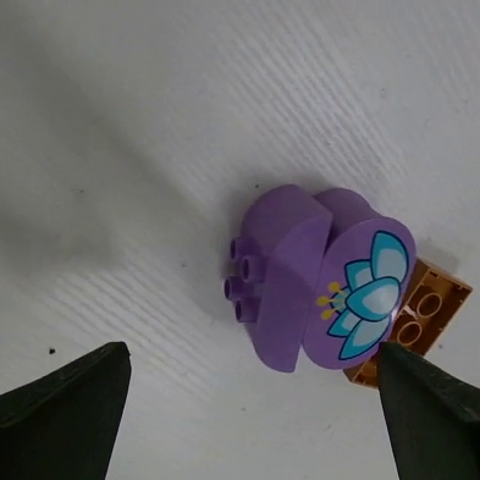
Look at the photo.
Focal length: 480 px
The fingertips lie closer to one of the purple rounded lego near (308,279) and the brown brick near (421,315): the purple rounded lego.
